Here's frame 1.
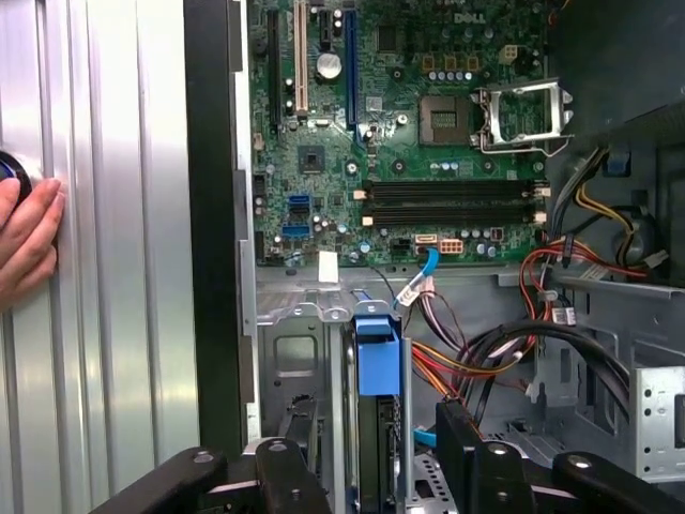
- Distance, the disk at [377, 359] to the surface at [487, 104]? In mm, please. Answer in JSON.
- {"result_mm": 243}
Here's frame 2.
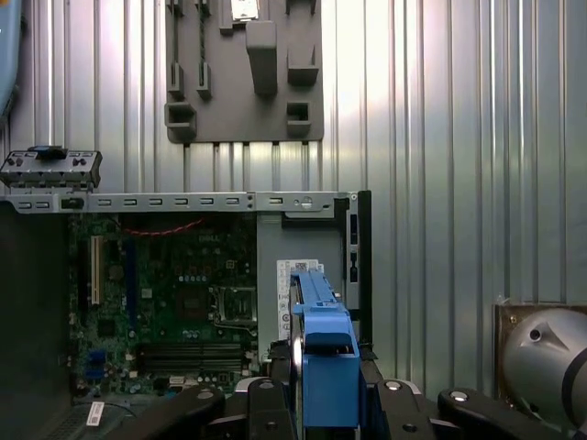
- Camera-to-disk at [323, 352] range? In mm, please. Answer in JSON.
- {"result_mm": 137}
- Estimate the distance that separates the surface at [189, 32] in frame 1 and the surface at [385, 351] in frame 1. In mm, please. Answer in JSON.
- {"result_mm": 173}
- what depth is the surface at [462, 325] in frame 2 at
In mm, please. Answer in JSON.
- {"result_mm": 496}
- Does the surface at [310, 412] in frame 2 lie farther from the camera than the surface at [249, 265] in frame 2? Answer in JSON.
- {"result": false}
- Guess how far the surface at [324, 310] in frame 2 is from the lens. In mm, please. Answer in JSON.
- {"result_mm": 151}
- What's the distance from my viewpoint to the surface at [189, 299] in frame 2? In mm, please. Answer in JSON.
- {"result_mm": 466}
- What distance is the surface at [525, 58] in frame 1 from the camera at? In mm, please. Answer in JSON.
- {"result_mm": 348}
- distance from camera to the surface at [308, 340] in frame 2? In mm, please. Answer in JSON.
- {"result_mm": 134}
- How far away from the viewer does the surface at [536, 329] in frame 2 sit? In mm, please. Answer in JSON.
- {"result_mm": 463}
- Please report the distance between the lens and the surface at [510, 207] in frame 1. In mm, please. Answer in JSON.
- {"result_mm": 349}
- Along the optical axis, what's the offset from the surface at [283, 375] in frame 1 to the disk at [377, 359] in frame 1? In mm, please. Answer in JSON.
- {"result_mm": -150}
